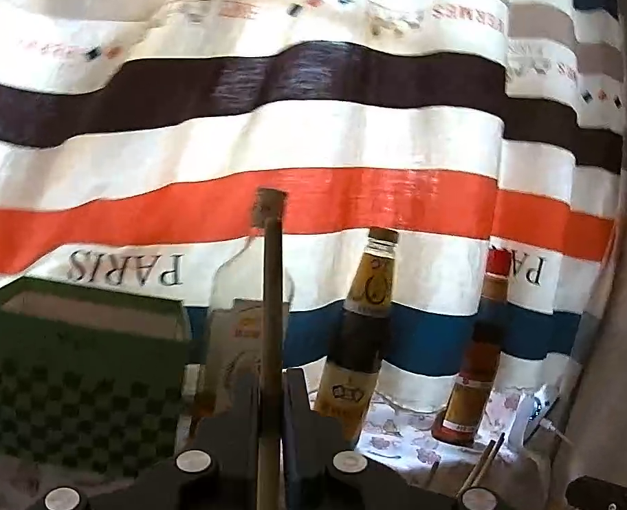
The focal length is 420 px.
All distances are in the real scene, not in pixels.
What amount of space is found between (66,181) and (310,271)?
244 millimetres

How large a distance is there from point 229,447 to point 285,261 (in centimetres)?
31.9

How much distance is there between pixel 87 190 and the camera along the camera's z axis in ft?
1.071

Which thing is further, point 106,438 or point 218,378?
point 218,378

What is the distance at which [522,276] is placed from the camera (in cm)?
49.0

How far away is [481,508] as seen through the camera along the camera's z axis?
0.063 meters

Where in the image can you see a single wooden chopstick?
(270, 361)

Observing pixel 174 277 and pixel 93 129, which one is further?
pixel 174 277

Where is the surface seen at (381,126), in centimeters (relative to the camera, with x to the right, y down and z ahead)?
(7.2, -13.2, 42.2)

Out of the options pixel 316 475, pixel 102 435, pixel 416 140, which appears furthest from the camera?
pixel 416 140

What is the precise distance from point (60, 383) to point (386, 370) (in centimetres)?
31.8

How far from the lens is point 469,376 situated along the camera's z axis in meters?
0.486

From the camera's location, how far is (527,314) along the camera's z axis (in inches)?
19.03

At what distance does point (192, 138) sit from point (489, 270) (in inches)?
14.97

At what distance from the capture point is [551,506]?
0.462 metres

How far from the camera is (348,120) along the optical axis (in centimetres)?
40.0

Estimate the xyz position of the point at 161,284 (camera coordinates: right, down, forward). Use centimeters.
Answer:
(-14.6, 2.8, 39.0)

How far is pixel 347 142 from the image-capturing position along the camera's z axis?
0.404 meters
